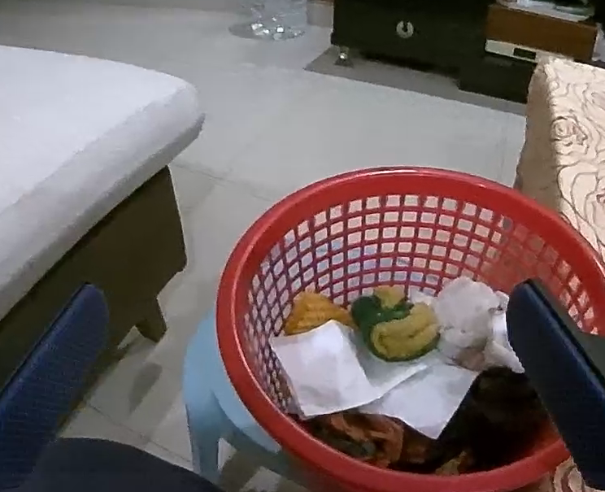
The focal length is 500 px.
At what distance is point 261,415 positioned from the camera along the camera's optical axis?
0.193 meters

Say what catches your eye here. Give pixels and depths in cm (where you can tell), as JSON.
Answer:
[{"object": "yellow-green wrapper", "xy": [398, 322], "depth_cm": 28.8}, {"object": "pale blue stool", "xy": [215, 400]}]

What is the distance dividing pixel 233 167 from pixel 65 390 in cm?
110.1

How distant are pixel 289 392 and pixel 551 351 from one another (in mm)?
202

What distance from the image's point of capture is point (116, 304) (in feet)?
1.839

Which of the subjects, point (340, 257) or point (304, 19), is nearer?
point (340, 257)

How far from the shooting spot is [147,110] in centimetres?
48.6

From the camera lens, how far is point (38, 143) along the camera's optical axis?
1.347 ft

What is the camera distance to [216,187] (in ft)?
3.607

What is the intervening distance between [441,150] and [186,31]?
4.033 ft

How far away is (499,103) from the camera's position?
4.702 ft

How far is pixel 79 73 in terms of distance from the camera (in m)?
0.518

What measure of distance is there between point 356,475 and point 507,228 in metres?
0.192

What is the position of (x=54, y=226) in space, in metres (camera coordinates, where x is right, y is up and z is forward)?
(-0.209, 0.009, 0.392)

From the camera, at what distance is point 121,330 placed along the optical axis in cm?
59.1

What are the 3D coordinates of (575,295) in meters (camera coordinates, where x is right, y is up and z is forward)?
(0.155, -0.034, 0.259)

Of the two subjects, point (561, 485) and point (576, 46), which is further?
point (576, 46)

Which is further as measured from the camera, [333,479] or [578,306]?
[578,306]
